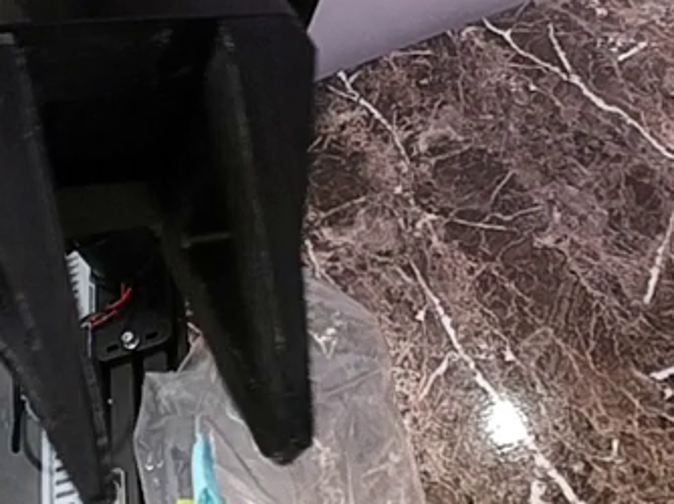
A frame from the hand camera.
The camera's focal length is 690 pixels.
The surface at (79, 41) is how far from the surface at (342, 265)? Measure in centimeters. Reply in plain English. About 42.4 cm.
Is the surface at (342, 265) located more distant from the camera compared to the surface at (338, 49)? Return a boolean. false
Between the surface at (67, 95) and the surface at (400, 182), which is nearer the lens? Reply in plain English. The surface at (67, 95) is nearer the lens.
Give me the depth of the surface at (31, 269). Measure in centimeters. Reply in plain English. 9.6 cm.
Quick sanity check: the surface at (79, 41) more than 20 cm out from the camera? Return a boolean. false
